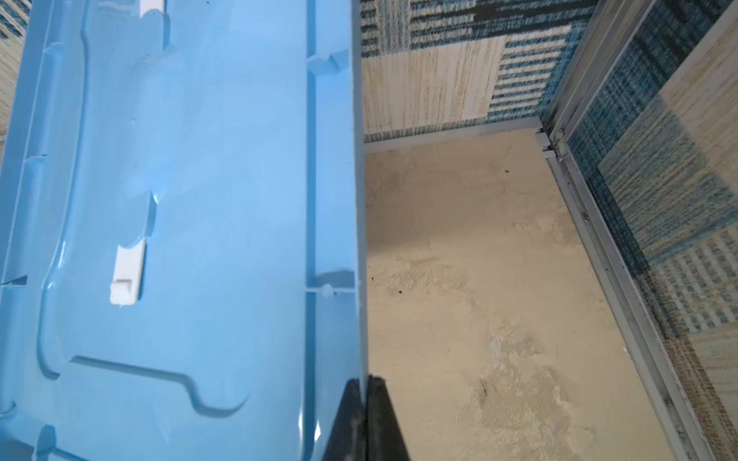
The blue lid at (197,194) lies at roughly 13.4 centimetres from the camera.
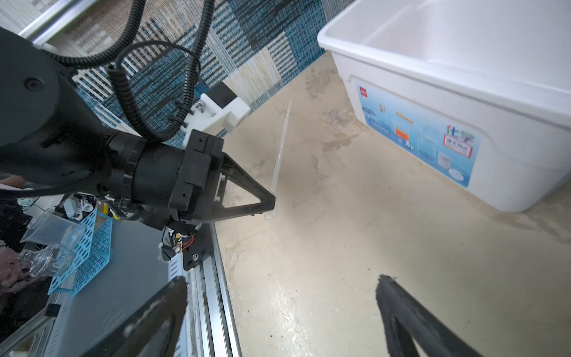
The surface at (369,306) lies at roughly 24.8 centimetres from the camera.
